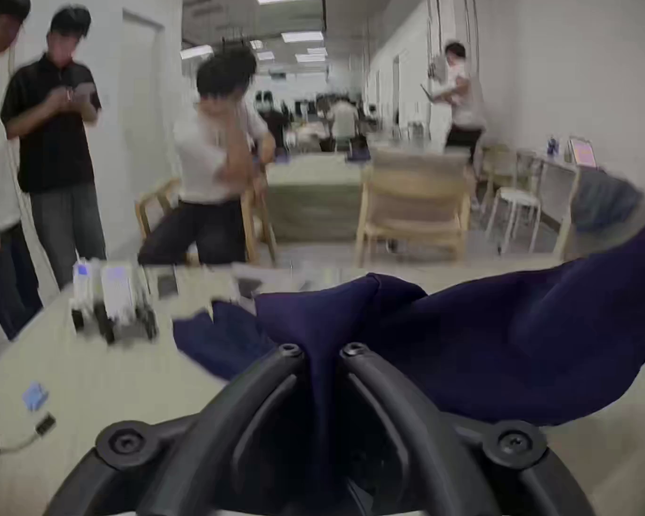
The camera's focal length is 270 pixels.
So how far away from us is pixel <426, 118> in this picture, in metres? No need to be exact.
3.7 metres
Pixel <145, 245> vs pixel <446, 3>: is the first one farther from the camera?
no
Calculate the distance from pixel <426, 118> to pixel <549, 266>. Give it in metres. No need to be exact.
3.8 metres
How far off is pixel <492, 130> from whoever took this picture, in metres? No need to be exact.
2.8 metres
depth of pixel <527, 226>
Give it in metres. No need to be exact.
2.2 metres
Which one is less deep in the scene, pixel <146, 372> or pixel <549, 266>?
pixel <146, 372>
